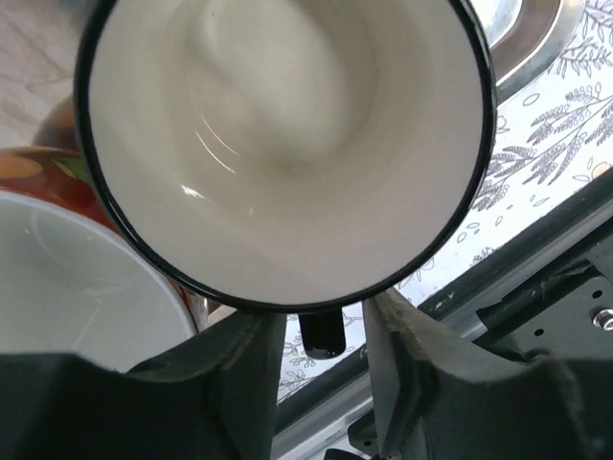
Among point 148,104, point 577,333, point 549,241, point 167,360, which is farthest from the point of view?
point 577,333

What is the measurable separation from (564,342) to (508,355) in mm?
40

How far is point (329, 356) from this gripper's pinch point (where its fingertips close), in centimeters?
2.5

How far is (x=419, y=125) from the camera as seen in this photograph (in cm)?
11.4

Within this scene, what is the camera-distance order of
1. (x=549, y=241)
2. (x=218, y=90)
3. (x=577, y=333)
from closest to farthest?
1. (x=218, y=90)
2. (x=549, y=241)
3. (x=577, y=333)

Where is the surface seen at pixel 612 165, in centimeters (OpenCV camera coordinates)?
(15.9, -3.4, 20.3)

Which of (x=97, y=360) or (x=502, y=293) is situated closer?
(x=97, y=360)

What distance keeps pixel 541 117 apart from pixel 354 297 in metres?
0.146

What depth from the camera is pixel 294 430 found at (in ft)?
0.973

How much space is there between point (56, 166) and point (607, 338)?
1.027ft

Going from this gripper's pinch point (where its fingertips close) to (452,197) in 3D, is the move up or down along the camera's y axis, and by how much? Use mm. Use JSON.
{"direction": "up", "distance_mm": 28}

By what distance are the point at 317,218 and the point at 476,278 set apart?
0.150 metres

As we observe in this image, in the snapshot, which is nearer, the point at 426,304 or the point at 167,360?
the point at 167,360

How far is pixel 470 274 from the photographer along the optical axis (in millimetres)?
234

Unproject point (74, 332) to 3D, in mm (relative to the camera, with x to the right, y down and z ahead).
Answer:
(-101, 44, 183)

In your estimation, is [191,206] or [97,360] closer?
[191,206]

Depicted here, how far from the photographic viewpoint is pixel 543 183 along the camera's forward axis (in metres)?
0.206

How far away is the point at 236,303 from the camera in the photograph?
106 millimetres

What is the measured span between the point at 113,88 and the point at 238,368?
6.3 cm

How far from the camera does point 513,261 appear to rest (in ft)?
0.763

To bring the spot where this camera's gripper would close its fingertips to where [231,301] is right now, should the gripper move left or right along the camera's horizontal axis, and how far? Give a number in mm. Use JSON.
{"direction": "left", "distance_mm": 26}

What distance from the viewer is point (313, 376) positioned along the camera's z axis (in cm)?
26.5

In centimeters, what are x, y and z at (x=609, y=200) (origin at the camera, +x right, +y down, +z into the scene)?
(16.7, -1.6, 21.5)

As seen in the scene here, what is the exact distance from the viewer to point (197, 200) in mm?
115

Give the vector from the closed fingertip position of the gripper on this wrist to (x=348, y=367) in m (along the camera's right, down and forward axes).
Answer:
(0.021, 0.070, 0.120)

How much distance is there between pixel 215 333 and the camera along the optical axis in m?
0.090

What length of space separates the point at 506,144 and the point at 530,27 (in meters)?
0.052
